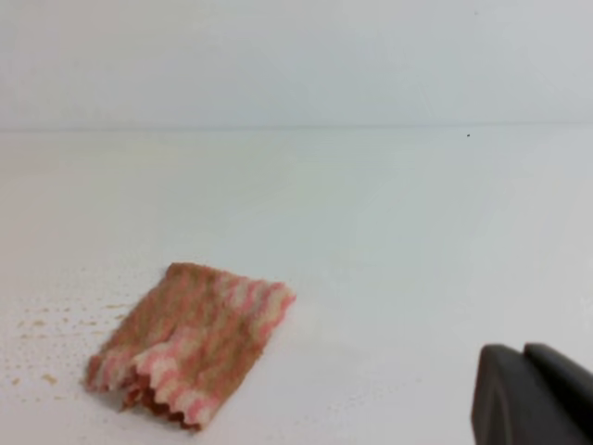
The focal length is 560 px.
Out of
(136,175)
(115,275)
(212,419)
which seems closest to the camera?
(212,419)

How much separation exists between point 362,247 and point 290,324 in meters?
0.11

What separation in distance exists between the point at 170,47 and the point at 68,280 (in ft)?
1.04

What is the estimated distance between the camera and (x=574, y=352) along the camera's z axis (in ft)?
1.30

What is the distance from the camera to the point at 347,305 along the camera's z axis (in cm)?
41.8

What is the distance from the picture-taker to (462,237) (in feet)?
1.64

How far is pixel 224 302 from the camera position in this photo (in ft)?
1.31

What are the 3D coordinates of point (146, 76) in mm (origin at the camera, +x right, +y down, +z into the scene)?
(-158, -184, 642)

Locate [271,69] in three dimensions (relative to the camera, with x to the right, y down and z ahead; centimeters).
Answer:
(-1.8, -19.4, 64.5)

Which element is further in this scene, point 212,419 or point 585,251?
point 585,251

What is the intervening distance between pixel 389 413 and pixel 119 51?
0.49m

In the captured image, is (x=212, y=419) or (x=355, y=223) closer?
(x=212, y=419)

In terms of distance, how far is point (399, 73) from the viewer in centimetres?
65.5

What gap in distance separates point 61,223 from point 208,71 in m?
0.26

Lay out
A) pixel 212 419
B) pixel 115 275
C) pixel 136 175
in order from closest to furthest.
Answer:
pixel 212 419, pixel 115 275, pixel 136 175

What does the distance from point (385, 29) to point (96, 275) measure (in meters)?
0.41

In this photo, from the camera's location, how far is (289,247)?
0.47 meters

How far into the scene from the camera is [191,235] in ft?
1.56

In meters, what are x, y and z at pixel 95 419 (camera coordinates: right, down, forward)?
(-0.110, 0.105, 0.329)

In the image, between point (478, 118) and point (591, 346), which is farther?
point (478, 118)

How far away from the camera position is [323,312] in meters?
0.41

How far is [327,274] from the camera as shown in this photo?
445 mm

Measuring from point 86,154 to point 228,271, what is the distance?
246 mm
